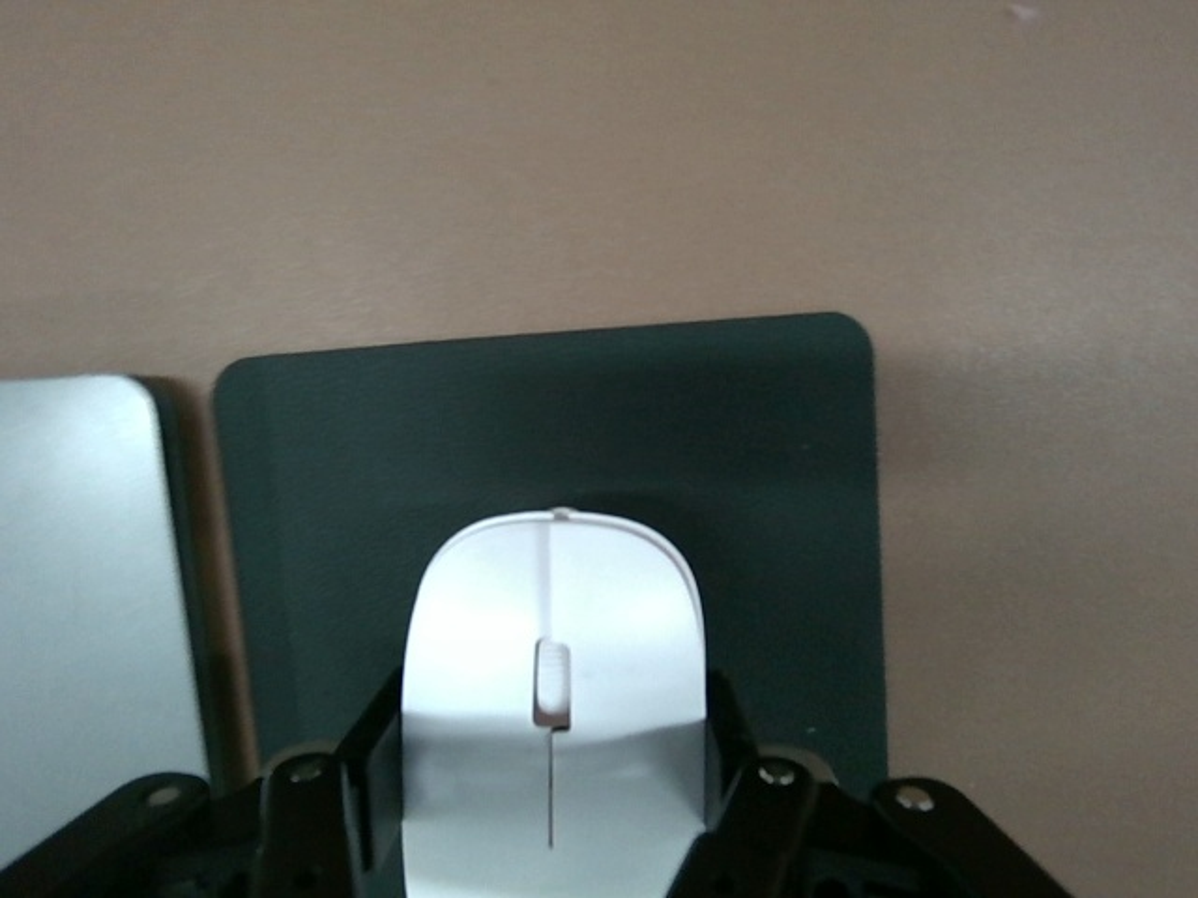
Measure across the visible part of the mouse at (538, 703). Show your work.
True span ≈ 5.5 cm
Edges: (401, 703), (704, 703)
Span in the image = 704 − 401 = 303 px
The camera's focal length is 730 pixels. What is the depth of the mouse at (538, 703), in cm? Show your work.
Depth = focal length × true span ÷ span in the image = 730 × 5.5 ÷ 303 = 13.3 cm
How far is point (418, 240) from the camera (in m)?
0.175
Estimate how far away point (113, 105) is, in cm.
17.0
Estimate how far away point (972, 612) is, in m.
0.188
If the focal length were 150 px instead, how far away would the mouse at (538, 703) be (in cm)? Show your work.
Depth = focal length × true span ÷ span in the image = 150 × 5.5 ÷ 303 = 2.7 cm
